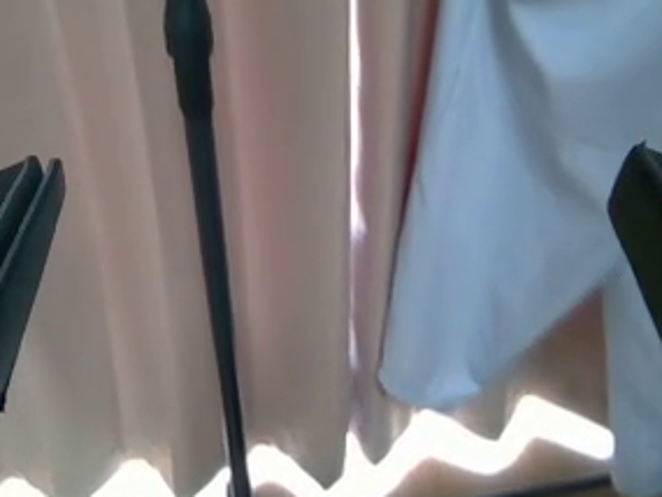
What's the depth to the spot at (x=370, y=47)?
about 0.735 m

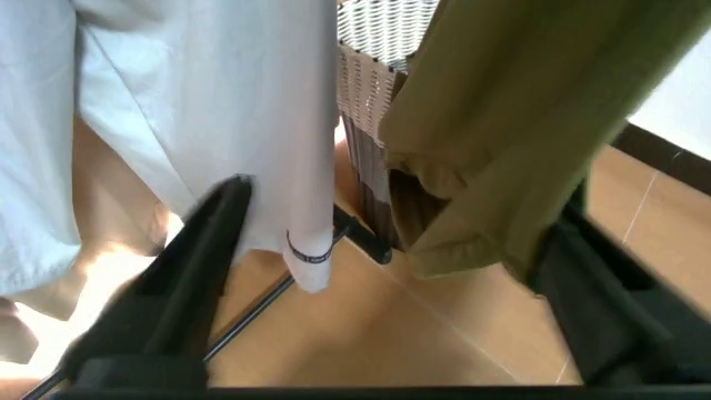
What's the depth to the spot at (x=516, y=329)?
about 0.762 m

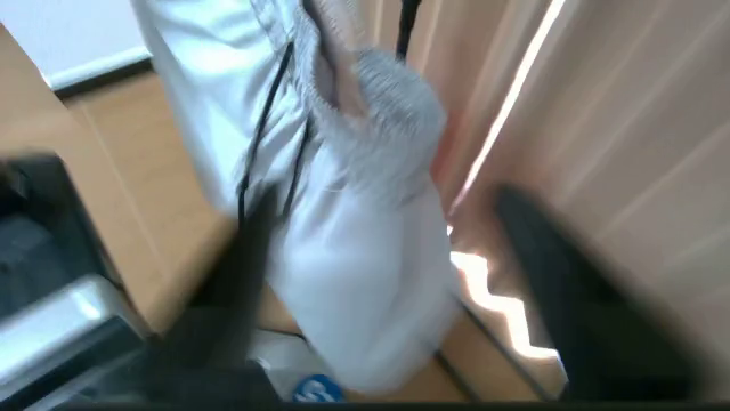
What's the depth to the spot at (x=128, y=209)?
about 1.328 m

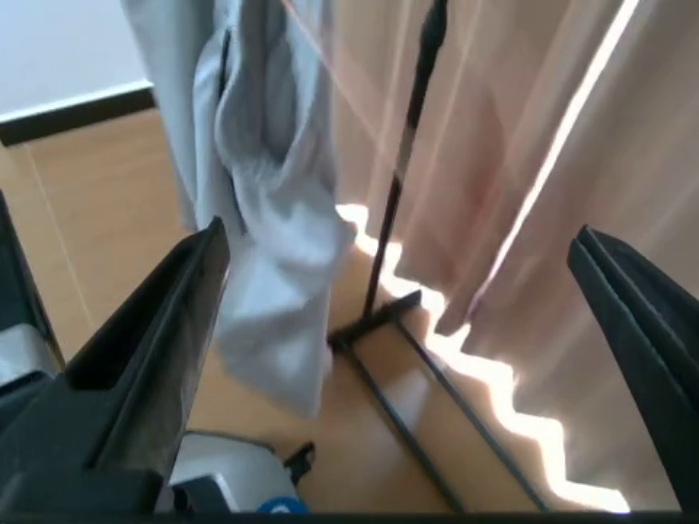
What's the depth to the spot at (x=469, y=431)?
about 1.081 m

